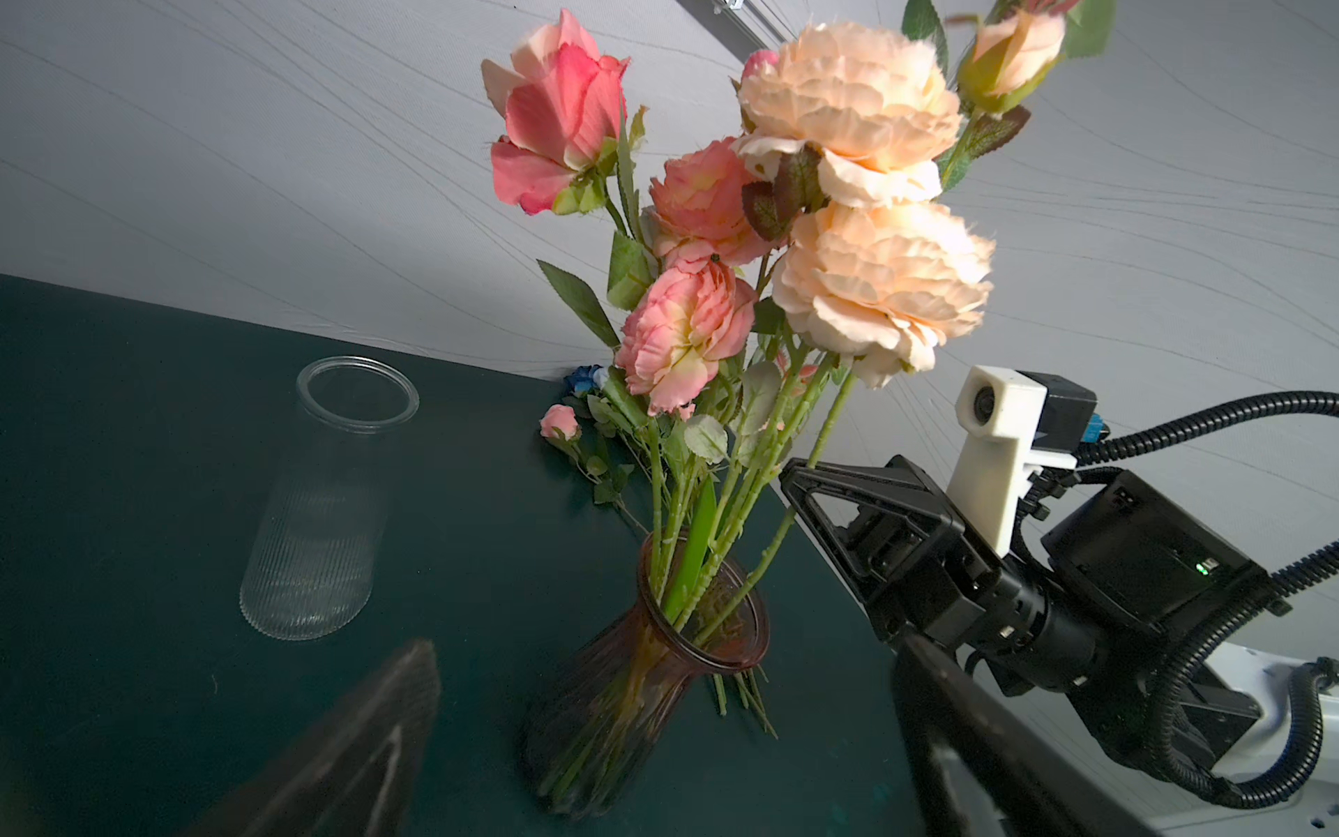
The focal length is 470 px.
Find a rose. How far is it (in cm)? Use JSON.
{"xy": [881, 289], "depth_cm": 15.7}
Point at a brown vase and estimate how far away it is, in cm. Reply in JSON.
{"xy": [602, 713], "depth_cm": 31.7}
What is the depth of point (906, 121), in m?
0.141
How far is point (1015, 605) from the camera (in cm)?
23.9
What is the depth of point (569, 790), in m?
0.339
